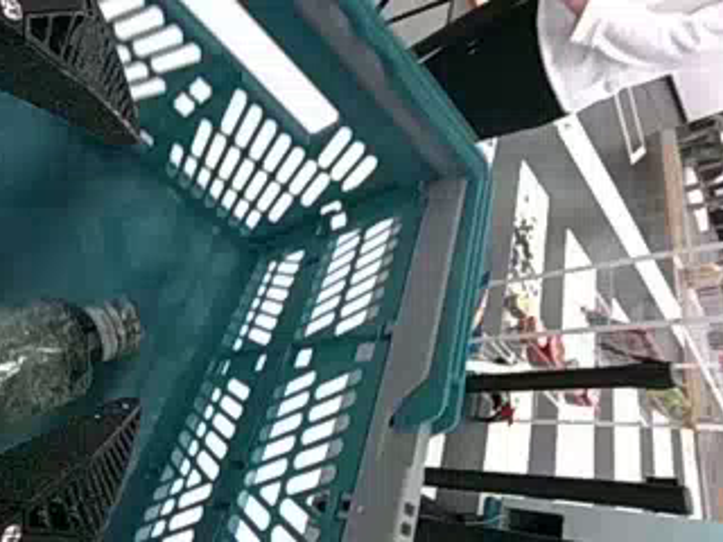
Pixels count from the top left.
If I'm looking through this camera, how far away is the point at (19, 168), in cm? 33.5 cm
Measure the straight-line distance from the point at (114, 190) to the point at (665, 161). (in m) 8.278 m
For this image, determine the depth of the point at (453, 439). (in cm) 205.5 cm
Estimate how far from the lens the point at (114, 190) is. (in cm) 38.3 cm
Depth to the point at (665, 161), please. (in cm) 715.6 cm
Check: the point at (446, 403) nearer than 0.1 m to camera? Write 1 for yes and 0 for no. 0
